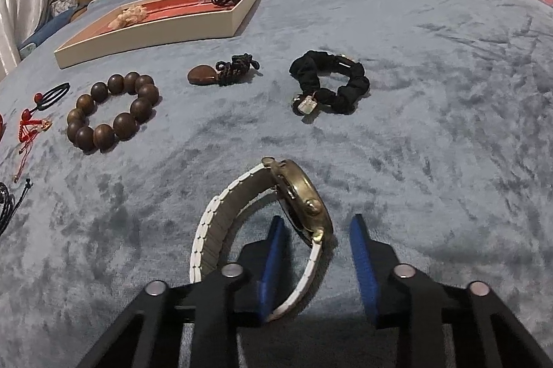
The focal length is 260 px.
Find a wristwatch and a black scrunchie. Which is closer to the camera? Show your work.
Wristwatch: pixel (302, 204), depth ≈ 10.3 cm
Black scrunchie: pixel (304, 68), depth ≈ 19.3 cm
Depths: 10.3 < 19.3
Closer to the camera: wristwatch
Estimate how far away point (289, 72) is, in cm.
20.8
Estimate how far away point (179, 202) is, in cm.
12.7
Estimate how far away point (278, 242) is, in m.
0.097
